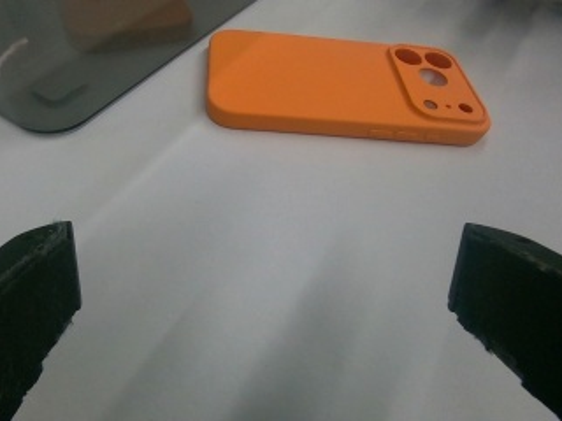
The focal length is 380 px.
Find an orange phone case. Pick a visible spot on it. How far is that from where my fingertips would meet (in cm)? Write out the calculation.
Where the fingertips would meet: at (262, 235), depth: about 11.4 cm
Orange phone case: at (295, 83), depth: about 20.4 cm
Ahead = object depth - fingertip depth = 20.4 - 11.4 = 9.0 cm
Right of the fingertips: about 2.6 cm
Down from the fingertips: about -7.6 cm
Straight-line distance = sqrt(ahead^2 + right^2 + down^2) = sqrt(9.0^2 + 2.6^2 + (-7.6)^2) = 12.1 cm
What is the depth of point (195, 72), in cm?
21.9
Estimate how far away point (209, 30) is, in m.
0.244
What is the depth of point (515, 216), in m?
0.183
